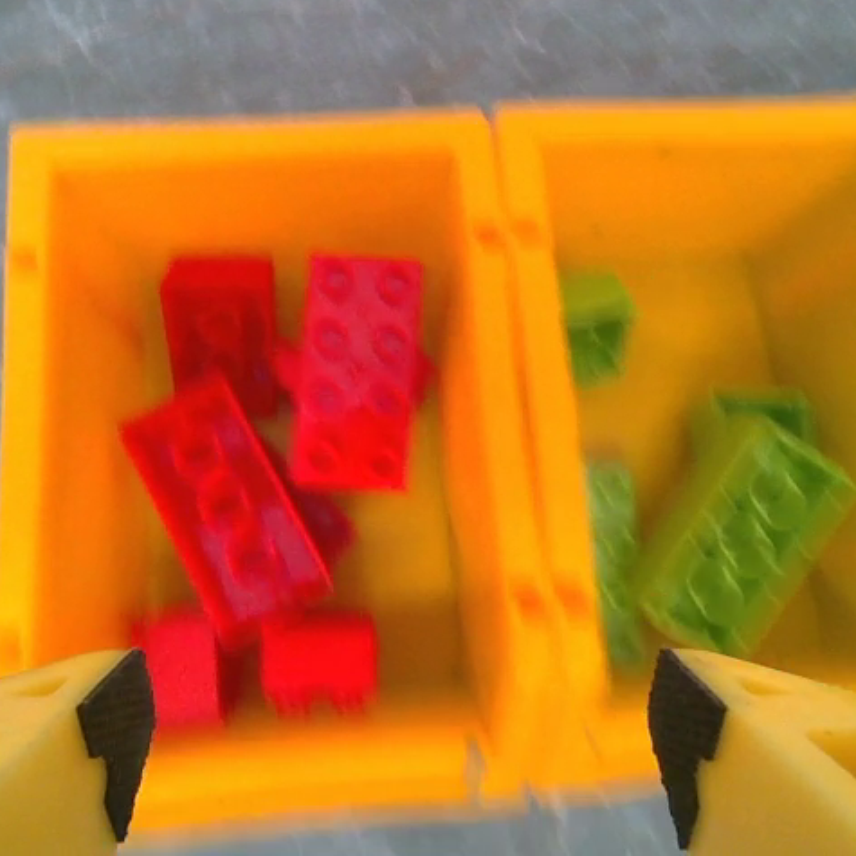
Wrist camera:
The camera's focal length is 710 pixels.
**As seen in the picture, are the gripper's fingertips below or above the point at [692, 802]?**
above

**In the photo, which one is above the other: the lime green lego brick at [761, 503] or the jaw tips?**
the lime green lego brick at [761, 503]

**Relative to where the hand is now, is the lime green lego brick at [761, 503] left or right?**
right

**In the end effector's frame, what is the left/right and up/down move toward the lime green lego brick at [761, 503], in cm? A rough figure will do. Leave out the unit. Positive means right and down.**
[10, 4]

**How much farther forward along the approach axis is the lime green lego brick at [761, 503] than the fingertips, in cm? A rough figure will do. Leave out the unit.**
10

